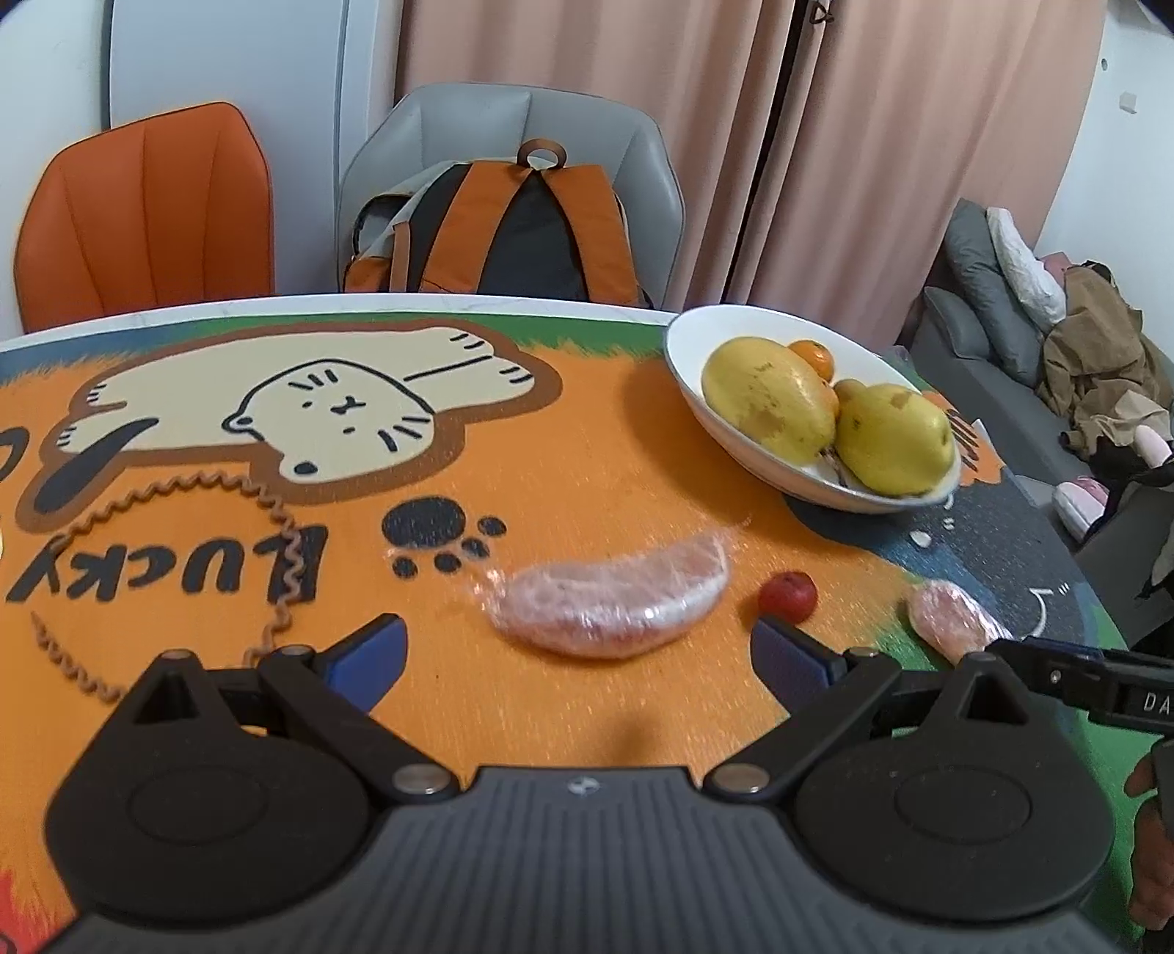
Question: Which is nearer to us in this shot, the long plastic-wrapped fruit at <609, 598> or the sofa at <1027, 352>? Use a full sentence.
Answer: Comparing the long plastic-wrapped fruit at <609, 598> and the sofa at <1027, 352>, the smaller distance from the camera belongs to the long plastic-wrapped fruit.

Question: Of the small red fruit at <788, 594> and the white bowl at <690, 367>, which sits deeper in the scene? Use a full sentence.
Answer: In terms of distance to the camera, between the small red fruit at <788, 594> and the white bowl at <690, 367> the larger belongs to the white bowl.

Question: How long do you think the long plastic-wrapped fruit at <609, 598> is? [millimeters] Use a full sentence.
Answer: The estimate for the length of the long plastic-wrapped fruit at <609, 598> is 92 millimeters.

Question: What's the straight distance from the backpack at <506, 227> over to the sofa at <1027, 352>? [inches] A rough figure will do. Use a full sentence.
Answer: The backpack at <506, 227> and the sofa at <1027, 352> sit about 73 inches from each other.

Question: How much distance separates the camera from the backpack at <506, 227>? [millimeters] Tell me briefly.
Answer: The backpack at <506, 227> is at a depth of 586 millimeters.

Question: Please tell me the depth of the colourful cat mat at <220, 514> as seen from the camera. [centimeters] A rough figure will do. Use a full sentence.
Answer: In this image, the depth of the colourful cat mat at <220, 514> is roughly 21 centimeters.

